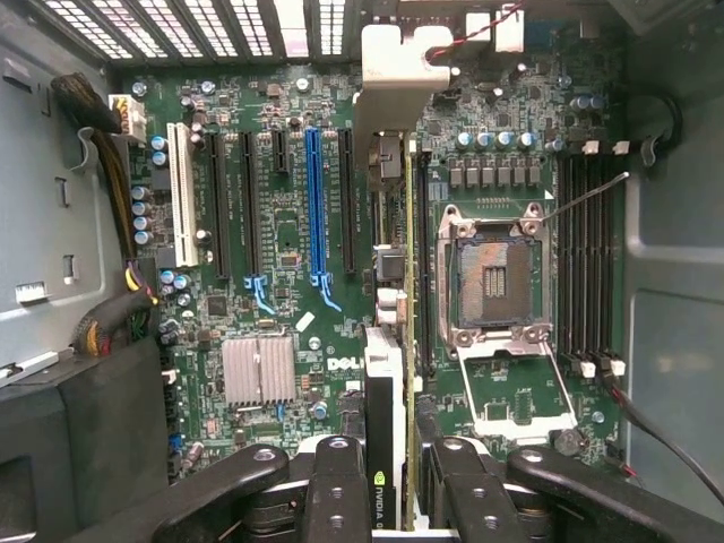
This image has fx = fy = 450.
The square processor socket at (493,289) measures 5.0 centimetres across.
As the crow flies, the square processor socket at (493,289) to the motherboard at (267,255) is 15.1 centimetres.
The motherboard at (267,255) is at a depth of 28.8 centimetres.
